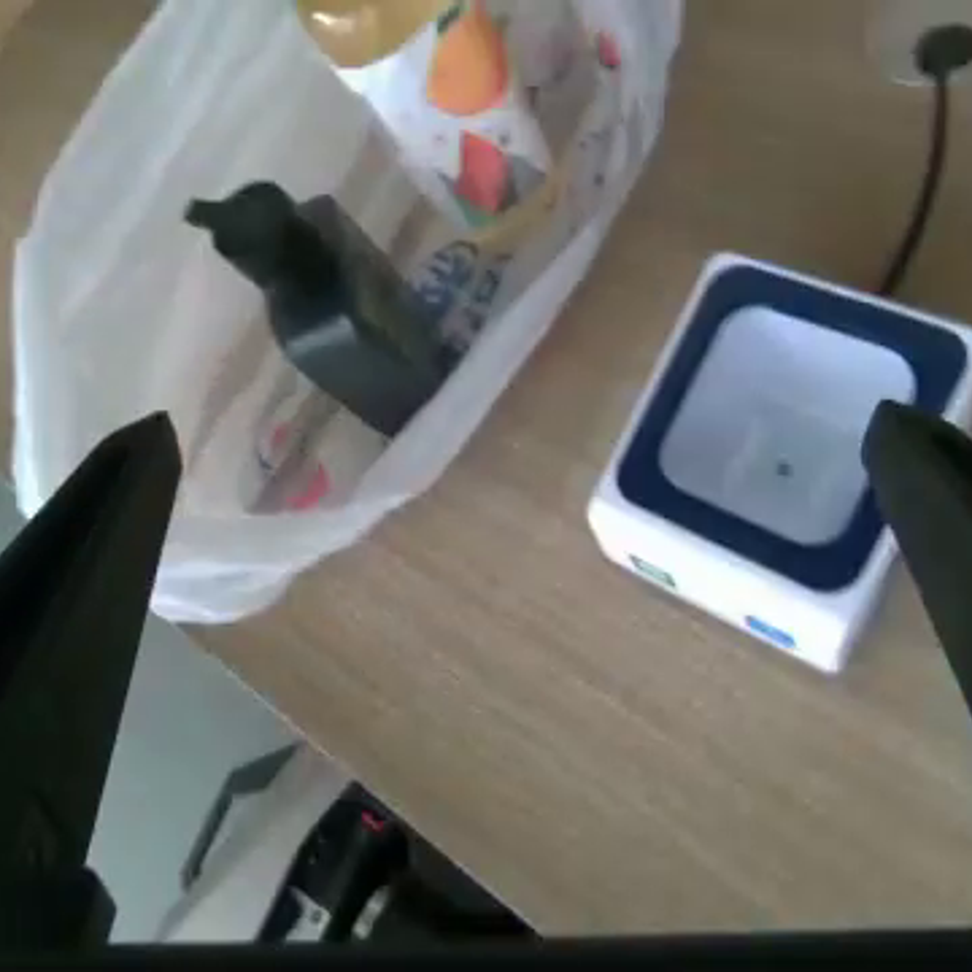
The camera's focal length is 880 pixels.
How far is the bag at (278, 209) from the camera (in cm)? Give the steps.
Actual size ≈ 19.7 cm
Opposite edges: (103, 88), (514, 373)
Apparent size = sqrt((514 - 103)^2 + (373 - 88)^2) = 500 px
Depth = focal length * actual size / apparent size = 880 * 19.7 / 500 = 34.7 cm
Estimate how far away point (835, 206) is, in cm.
37.4
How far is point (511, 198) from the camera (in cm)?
40.9
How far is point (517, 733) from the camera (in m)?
0.352
